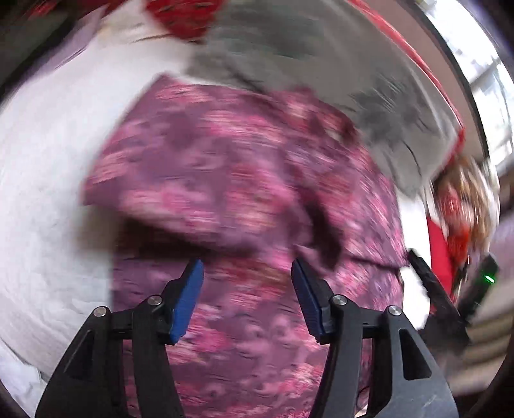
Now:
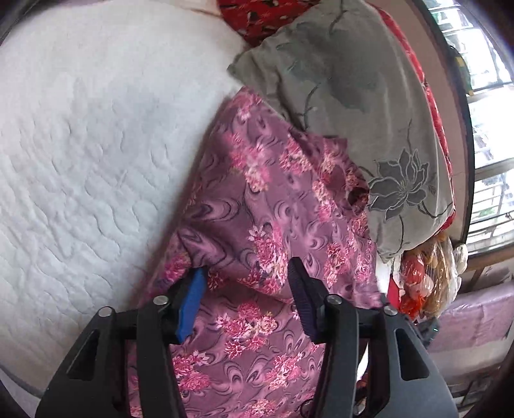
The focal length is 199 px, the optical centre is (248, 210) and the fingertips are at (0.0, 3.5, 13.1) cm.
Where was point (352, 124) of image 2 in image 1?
[309, 70]
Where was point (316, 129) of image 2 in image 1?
[277, 87]
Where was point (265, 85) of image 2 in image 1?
[218, 71]
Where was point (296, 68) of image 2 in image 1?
[236, 45]
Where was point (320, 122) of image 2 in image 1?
[278, 79]
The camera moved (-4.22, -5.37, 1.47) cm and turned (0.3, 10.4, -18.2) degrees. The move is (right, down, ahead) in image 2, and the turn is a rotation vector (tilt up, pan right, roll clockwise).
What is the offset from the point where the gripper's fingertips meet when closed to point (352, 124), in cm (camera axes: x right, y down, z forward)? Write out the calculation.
Same point in image 1: (309, 70)
Lens distortion: too large to triangulate
Depth by eye ≈ 24.5 cm
Right of the camera ≈ 15.5 cm
Down from the camera ≈ -12.7 cm
From the fingertips = (right, down, depth) - fingertips = (15.5, -12.7, 24.5) - (0.0, 3.5, 13.1) = (15.5, -16.2, 11.4) cm
Between the fingers? no
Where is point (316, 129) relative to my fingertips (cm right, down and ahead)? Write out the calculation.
Same point in image 1: (277, 87)
Lens distortion: too large to triangulate
Depth by eye ≈ 25.2 cm
Right of the camera ≈ 9.5 cm
Down from the camera ≈ -11.4 cm
From the fingertips = (right, down, depth) - fingertips = (9.5, -11.4, 25.2) - (0.0, 3.5, 13.1) = (9.5, -14.9, 12.1) cm
Between the fingers? no
